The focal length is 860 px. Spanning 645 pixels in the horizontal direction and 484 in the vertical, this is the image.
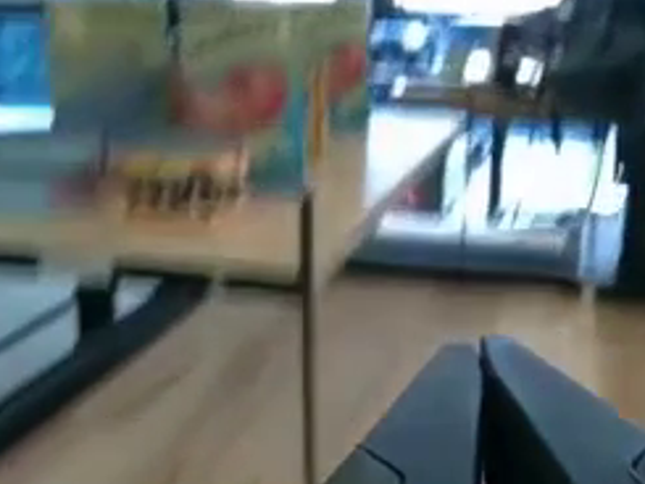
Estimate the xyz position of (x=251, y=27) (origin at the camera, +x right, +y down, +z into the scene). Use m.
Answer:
(-0.035, -0.110, 0.440)

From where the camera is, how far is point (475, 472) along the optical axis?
7.1 centimetres

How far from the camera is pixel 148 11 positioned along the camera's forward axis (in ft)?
1.543

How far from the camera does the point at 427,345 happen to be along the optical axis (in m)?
0.613

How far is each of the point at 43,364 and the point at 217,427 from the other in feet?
0.407

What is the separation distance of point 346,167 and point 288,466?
173mm

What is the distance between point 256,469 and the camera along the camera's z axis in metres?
0.464

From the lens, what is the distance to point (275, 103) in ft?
1.479

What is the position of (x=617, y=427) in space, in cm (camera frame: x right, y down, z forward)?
(2.7, 1.7, 7.7)

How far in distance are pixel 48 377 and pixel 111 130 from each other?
161mm

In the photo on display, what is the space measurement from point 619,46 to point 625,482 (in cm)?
52.7

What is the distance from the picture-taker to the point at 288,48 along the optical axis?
17.74 inches

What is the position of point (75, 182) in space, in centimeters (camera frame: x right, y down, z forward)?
(-11.6, -2.8, 41.4)

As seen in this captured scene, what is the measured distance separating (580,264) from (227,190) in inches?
16.44

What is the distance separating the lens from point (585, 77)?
0.526 meters

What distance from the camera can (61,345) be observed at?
579mm

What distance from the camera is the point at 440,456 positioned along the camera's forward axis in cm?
7.2

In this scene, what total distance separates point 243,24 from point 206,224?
0.118 m
